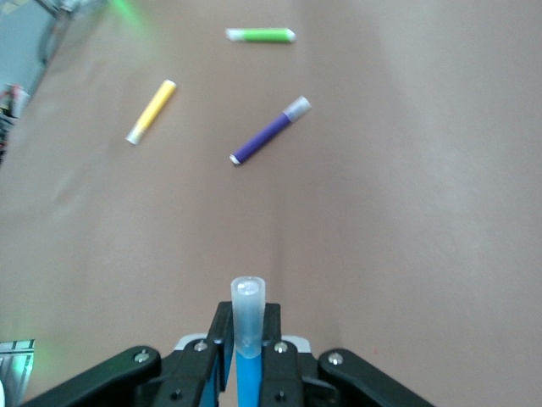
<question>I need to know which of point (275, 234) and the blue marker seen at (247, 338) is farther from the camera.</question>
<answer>point (275, 234)</answer>
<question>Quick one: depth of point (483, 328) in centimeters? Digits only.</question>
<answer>28.3</answer>
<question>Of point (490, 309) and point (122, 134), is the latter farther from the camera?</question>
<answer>Yes.</answer>
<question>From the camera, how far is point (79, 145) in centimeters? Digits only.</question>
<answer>63.9</answer>
